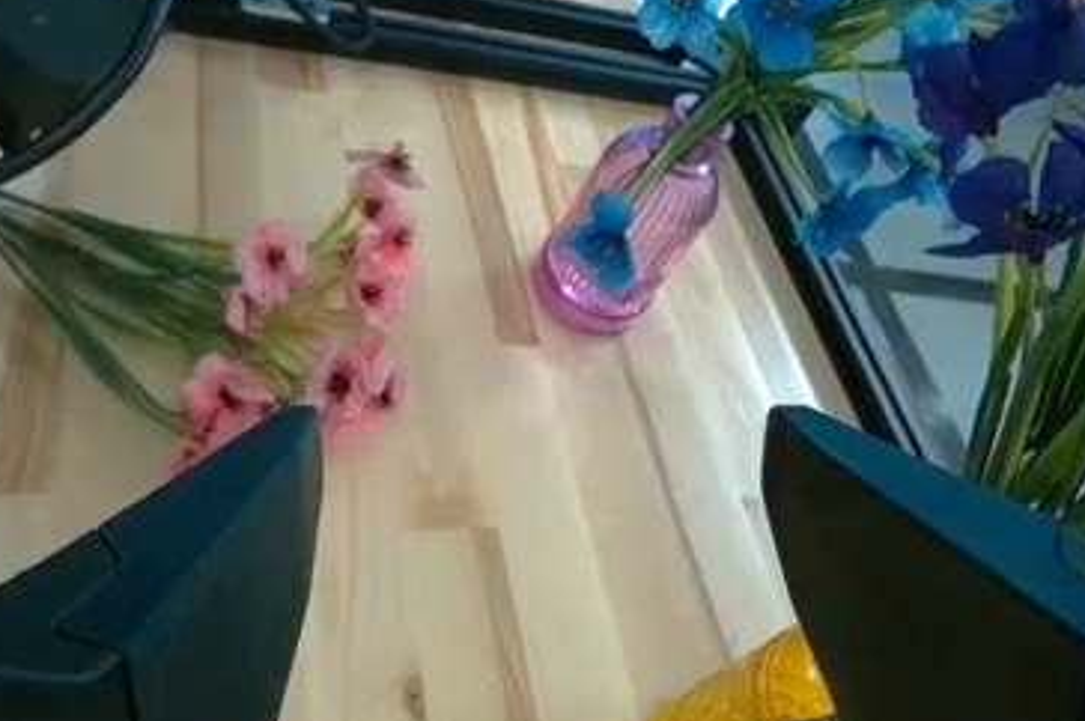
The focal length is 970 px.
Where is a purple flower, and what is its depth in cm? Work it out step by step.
Pixel: (1026, 224)
Opposite edges: (1001, 160), (1041, 256)
Size in the image = sqrt((1041 - 1001)**2 + (256 - 160)**2) = 104 px
Actual size ~ 2.1 cm
Distance from the camera = focal length * actual size / size in the image = 970 * 2.1 / 104 = 19.6 cm
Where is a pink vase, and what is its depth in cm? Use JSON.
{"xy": [675, 210], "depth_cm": 45.1}
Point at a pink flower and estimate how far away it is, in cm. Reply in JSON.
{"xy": [391, 165], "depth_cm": 50.6}
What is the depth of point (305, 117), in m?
0.536
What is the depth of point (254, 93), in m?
0.533
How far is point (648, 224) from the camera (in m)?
0.456
